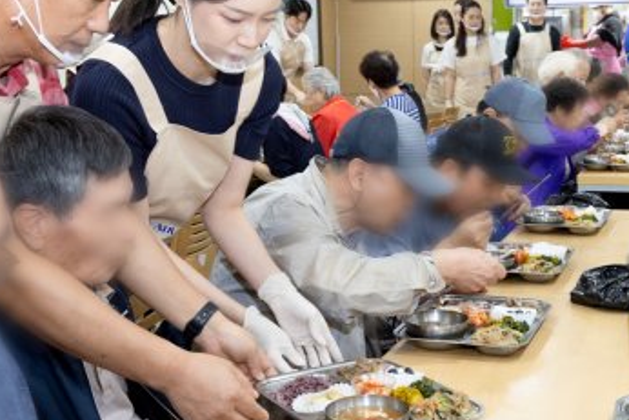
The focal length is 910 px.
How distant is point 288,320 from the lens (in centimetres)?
278

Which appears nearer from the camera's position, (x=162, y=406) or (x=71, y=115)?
(x=71, y=115)

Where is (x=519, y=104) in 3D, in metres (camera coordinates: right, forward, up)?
(0.90, 3.94, 0.46)

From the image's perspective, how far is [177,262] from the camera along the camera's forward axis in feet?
8.36

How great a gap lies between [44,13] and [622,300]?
7.07 ft

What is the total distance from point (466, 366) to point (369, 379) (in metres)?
0.34

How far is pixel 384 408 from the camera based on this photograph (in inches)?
89.5

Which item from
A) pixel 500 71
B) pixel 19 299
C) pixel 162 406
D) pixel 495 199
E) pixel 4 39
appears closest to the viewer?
pixel 19 299

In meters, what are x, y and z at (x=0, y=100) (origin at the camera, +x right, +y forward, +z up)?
(-0.61, 1.89, 0.21)

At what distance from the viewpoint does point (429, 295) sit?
10.3 feet

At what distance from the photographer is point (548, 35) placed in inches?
401

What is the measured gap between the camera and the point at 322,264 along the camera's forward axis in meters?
2.91

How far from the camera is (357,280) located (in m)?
2.87

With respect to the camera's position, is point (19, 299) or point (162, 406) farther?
point (162, 406)

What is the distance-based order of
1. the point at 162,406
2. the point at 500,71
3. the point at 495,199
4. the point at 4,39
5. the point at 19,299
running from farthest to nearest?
the point at 500,71, the point at 495,199, the point at 162,406, the point at 4,39, the point at 19,299

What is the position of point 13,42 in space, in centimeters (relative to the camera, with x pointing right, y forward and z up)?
(-60, 193, 33)

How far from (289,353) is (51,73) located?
0.99 meters

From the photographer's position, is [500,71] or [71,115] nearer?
[71,115]

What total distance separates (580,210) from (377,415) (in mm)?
2888

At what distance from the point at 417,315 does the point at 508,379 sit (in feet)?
1.75

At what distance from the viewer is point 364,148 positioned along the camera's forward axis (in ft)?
9.53

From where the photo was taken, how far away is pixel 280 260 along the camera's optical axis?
3033mm

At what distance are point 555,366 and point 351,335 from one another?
0.74m
